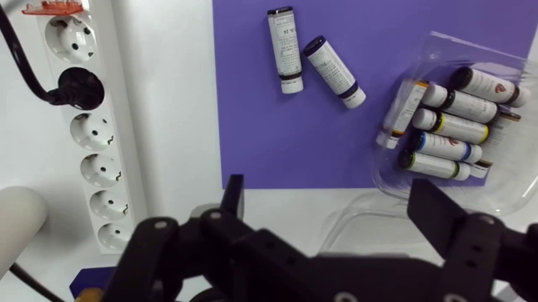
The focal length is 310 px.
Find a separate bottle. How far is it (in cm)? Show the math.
Pixel: (454, 102)
Edge pixels: (425, 92), (495, 115)
Size in pixels = √((495 - 425)² + (115 - 92)²) = 74 px
Physical size ≈ 7.8 cm
Distance = focal length × physical size / size in pixels = 310 × 7.8 / 74 = 32.7 cm
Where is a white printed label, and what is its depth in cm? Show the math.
Pixel: (328, 63)
Edge pixels: (317, 50), (348, 89)
Size in pixels = √((348 - 317)² + (89 - 50)²) = 50 px
Physical size ≈ 4.9 cm
Distance = focal length × physical size / size in pixels = 310 × 4.9 / 50 = 30.4 cm
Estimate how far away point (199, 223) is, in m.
0.113
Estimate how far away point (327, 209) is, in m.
0.397
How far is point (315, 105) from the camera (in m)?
0.338
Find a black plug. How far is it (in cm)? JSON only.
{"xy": [79, 92], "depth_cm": 26.5}
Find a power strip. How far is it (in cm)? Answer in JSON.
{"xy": [79, 34], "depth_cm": 26.7}
